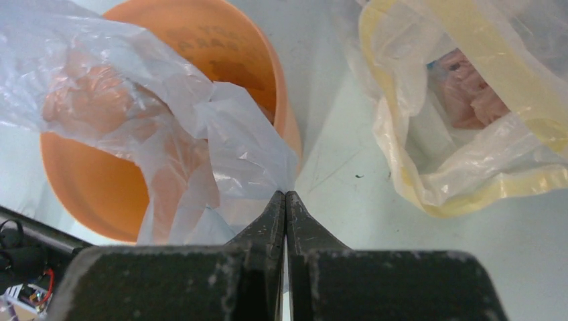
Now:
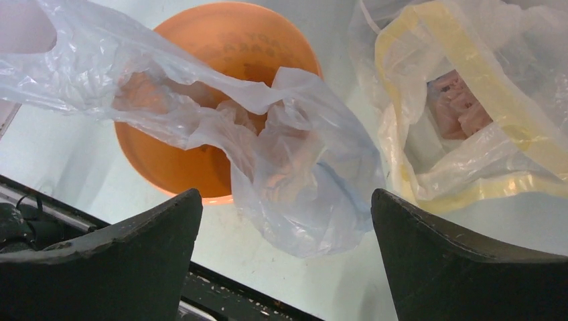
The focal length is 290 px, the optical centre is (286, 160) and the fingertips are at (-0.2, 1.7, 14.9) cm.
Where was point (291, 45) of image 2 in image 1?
[249, 38]
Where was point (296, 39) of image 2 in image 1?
[250, 31]
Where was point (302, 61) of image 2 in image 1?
[265, 56]
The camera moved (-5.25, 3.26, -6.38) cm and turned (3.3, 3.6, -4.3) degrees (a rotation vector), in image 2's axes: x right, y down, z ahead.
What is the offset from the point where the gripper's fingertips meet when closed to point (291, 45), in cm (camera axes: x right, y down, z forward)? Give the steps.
Same point in image 1: (249, 38)
Lens distortion: small
Without the rotation = (249, 38) rotated by (-3.3, -3.6, 4.3) degrees = (240, 53)
Shift in x = 240 - 291 = -51 px
Pixels from centre = 240 - 286 = -46 px
Depth = (focal length * move right - pixels from centre * move ahead) / shift = (290 * (-5.25) - (-46) * (-6.38)) / (-51) = (-1522.5 - 293.48) / (-51) = -1815.98 / (-51) = 35.6 cm
Right of the camera: about 0.7 cm
Down from the camera: about -14.2 cm
Offset = (right, down, depth) - fingertips = (0.7, -14.2, 35.6) - (-0.2, 1.7, 14.9) = (0.9, -15.9, 20.7) cm
Between the fingers? no
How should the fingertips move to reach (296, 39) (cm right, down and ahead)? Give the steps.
Same point in image 1: (250, 31)
Lens distortion: small
Without the rotation = (250, 31) rotated by (-3.3, -3.6, 4.3) degrees = (241, 47)
Shift in x = 241 - 296 = -55 px
Pixels from centre = 241 - 286 = -45 px
Depth = (focal length * move right - pixels from centre * move ahead) / shift = (290 * (-5.25) - (-45) * (-6.38)) / (-55) = (-1522.5 - 287.1) / (-55) = -1809.6 / (-55) = 32.9 cm
Right of the camera = (x - centre x) * depth / focal length = (296 - 286) * 32.9 / 290 = 1.1 cm
Down from the camera = (y - centre y) * depth / focal length = (39 - 160) * 32.9 / 290 = -13.7 cm
Offset = (right, down, depth) - fingertips = (1.1, -13.7, 32.9) - (-0.2, 1.7, 14.9) = (1.3, -15.4, 18.0) cm
Between the fingers? no
